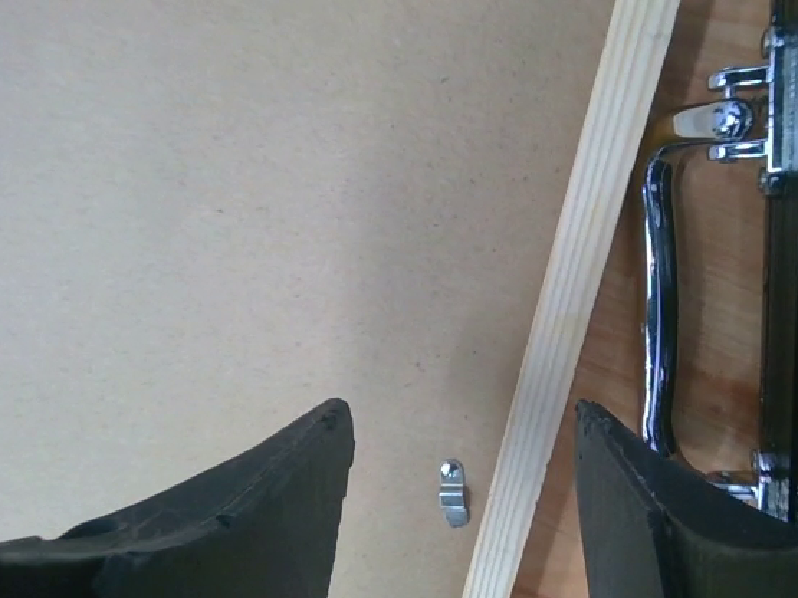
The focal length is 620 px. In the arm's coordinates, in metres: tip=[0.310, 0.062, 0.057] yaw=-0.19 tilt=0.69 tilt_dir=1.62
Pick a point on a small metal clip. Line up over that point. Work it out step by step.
Small metal clip: at (453, 506)
Going straight down, the gripper lands at: (484, 376)
Offset right in the image ~ -0.010 m
Offset up in the image ~ -0.043 m
Image right, in the arm's axes = (cos(yaw), sin(yaw)) = (cos(-0.19), sin(-0.19)) = (0.982, -0.189)
Image up, in the arm's axes = (-sin(yaw), cos(yaw)) = (0.189, 0.982)
Move = offset right * image right + offset up * image up = -0.010 * (0.982, -0.189) + (-0.043) * (0.189, 0.982) = (-0.018, -0.040) m
Target = tip + move = (0.310, 0.062) + (-0.018, -0.040) = (0.292, 0.022) m
Length of the move = sqrt((-0.018)**2 + (-0.040)**2) = 0.044 m
Lined up already (within 0.02 m)? 0.044 >= 0.02, so no
